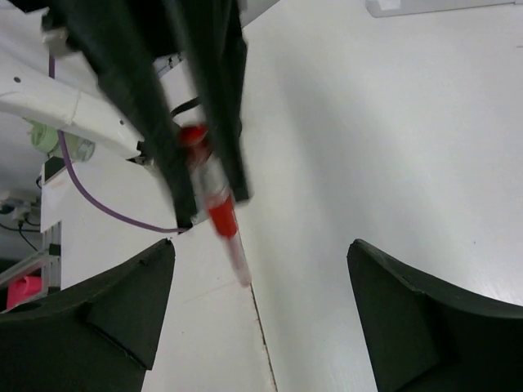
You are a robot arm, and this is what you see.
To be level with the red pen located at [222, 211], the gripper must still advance 1.0 centimeters.
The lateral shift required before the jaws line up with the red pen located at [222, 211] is 1.7 centimeters left.
